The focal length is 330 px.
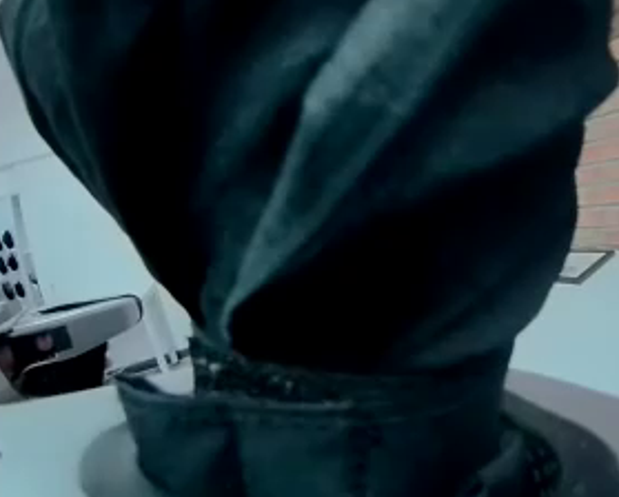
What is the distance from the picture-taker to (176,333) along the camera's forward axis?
2952mm

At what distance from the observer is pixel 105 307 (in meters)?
0.268

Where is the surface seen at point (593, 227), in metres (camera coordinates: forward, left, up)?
(0.731, -0.768, 0.028)

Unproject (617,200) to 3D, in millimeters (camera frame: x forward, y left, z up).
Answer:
(641, -776, 90)

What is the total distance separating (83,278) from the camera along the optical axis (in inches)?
101.06

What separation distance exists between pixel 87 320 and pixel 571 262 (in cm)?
96.7

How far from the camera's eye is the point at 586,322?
0.510 m

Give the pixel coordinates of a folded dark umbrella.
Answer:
(338, 56)

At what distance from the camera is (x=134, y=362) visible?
287.2cm

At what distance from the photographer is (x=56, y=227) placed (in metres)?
2.505

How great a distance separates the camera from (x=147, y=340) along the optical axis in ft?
9.121

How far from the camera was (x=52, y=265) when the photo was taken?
246.9 centimetres
